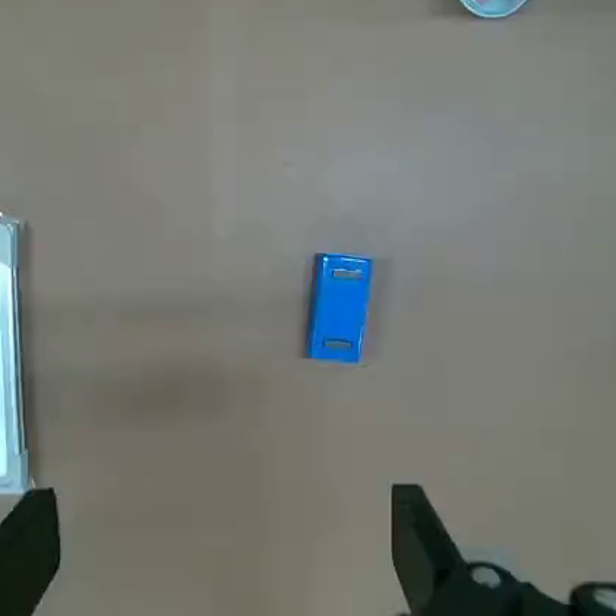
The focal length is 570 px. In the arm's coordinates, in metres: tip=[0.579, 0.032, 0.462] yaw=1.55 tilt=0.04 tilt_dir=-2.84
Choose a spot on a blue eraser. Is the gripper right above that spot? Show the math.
Blue eraser: pixel (341, 274)
Going straight down, the gripper lands at: (259, 307)
Offset right in the image ≈ 0.083 m
Offset up in the image ≈ 0.037 m
Image right, in the arm's axes = (cos(yaw), sin(yaw)) = (cos(1.55), sin(1.55)) = (0.021, 1.000)
Image up, in the arm's axes = (-sin(yaw), cos(yaw)) = (-1.000, 0.021)
Move = offset right * image right + offset up * image up = 0.083 * (0.021, 1.000) + 0.037 * (-1.000, 0.021) = (-0.035, 0.084) m
Target = tip + move = (0.579, 0.032) + (-0.035, 0.084) = (0.544, 0.116) m
Distance to move = sqrt((-0.035)^2 + 0.084^2) = 0.091 m
Lined up (within 0.02 m)? 0.091 >= 0.02, so no
